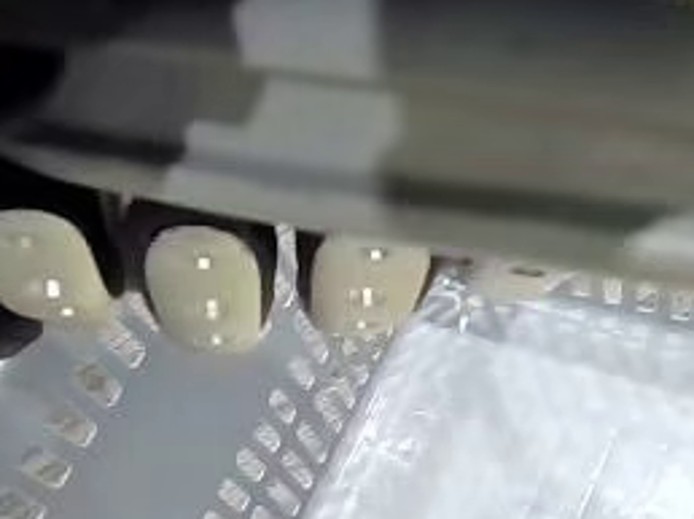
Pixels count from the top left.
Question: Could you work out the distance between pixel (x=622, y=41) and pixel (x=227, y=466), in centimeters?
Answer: 26.3 cm or so.

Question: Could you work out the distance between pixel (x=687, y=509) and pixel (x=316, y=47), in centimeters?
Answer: 30.4 cm or so.

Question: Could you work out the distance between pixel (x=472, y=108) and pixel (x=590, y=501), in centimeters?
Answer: 29.7 cm or so.

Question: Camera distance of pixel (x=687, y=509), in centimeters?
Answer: Roughly 31.5 cm.

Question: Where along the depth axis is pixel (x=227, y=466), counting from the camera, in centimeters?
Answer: It's about 29.7 cm away.

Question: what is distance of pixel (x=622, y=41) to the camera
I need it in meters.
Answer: Roughly 0.058 m.

